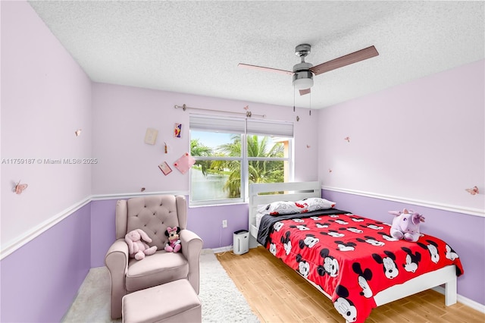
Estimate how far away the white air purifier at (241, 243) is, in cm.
357.8
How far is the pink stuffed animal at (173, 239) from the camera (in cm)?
265.2
